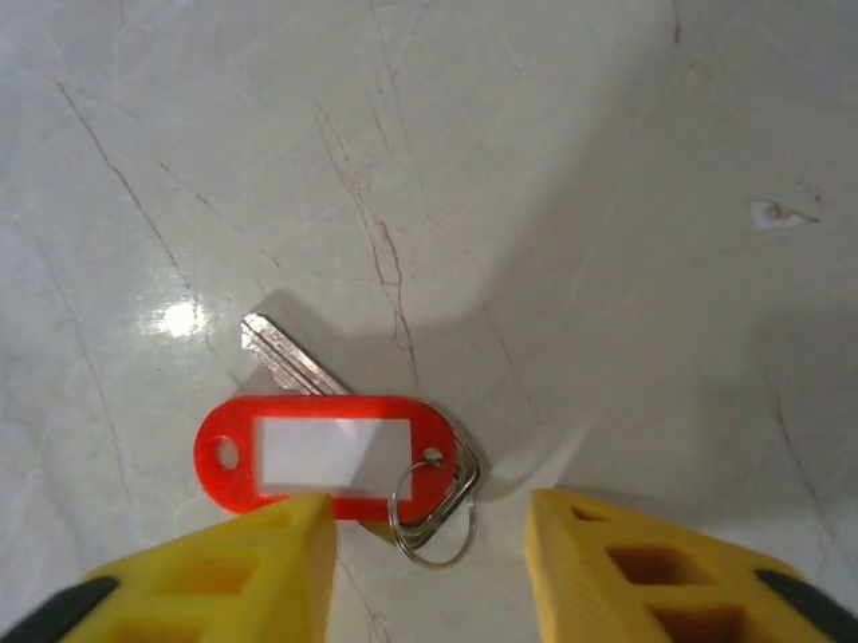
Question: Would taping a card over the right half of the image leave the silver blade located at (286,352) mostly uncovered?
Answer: yes

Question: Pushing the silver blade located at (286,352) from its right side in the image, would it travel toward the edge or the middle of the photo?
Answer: the edge

